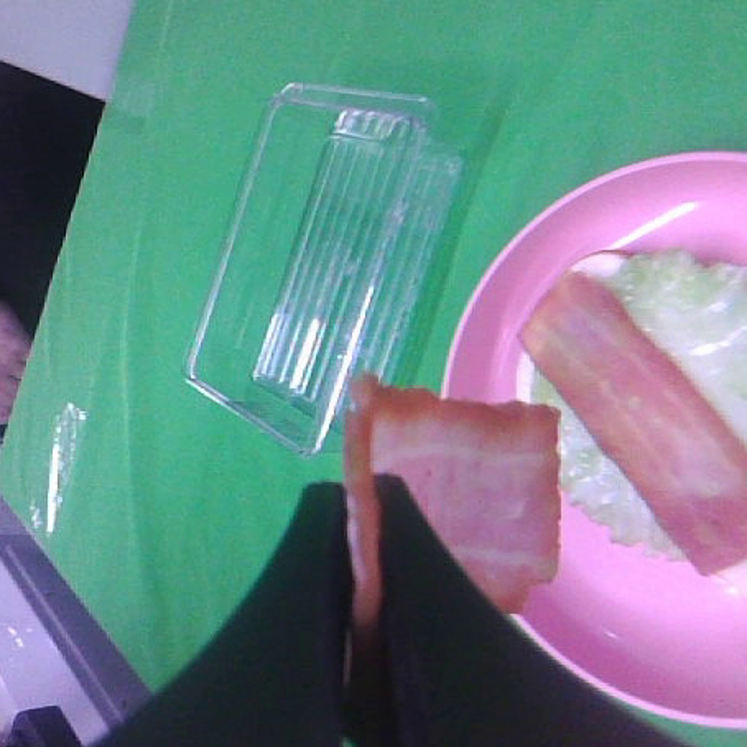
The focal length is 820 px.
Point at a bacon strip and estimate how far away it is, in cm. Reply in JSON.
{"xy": [721, 507], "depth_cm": 28.9}
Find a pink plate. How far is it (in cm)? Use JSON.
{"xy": [644, 627], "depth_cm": 31.8}
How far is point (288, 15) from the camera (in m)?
0.572
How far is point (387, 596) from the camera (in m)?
0.087
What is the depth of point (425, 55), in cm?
47.4
